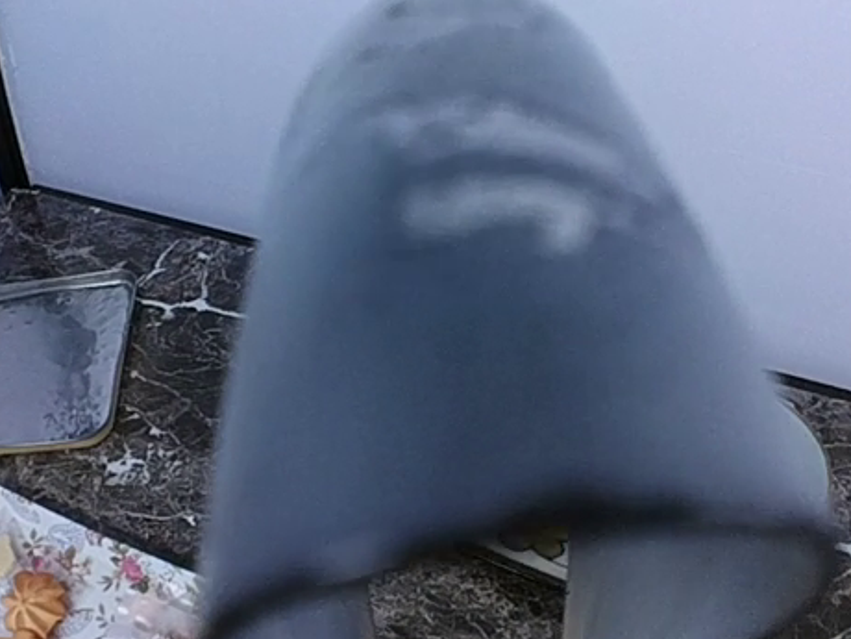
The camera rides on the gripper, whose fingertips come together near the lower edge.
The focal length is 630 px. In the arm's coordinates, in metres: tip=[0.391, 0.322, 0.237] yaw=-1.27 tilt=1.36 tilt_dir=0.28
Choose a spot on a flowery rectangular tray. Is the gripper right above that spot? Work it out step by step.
Flowery rectangular tray: at (130, 628)
Spot straight below the gripper: below the image
Offset right in the image ≈ -0.159 m
Offset up in the image ≈ 0.064 m
Image right, in the arm's axes = (cos(yaw), sin(yaw)) = (cos(-1.27), sin(-1.27)) = (0.296, -0.955)
Image up, in the arm's axes = (-sin(yaw), cos(yaw)) = (0.955, 0.296)
Move = offset right × image right + offset up × image up = -0.159 × (0.296, -0.955) + 0.064 × (0.955, 0.296) = (0.014, 0.171) m
Target = tip + move = (0.391, 0.322) + (0.014, 0.171) = (0.405, 0.493) m
Distance to move = √(0.014² + 0.171²) = 0.172 m
Lined up (within 0.02 m)? 0.172 ≥ 0.02, so no
